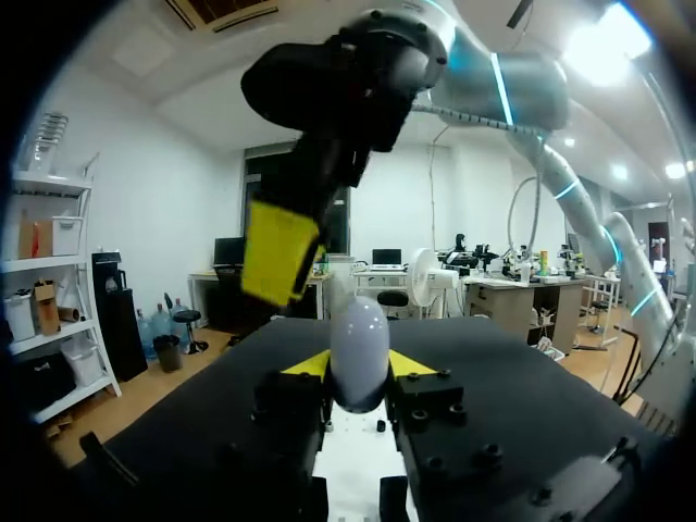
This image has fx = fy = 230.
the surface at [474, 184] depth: 258.1 cm.
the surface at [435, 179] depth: 271.9 cm.
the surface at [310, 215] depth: 8.4 cm.
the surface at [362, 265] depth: 241.7 cm.
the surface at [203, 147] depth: 218.2 cm.
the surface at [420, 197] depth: 275.5 cm.
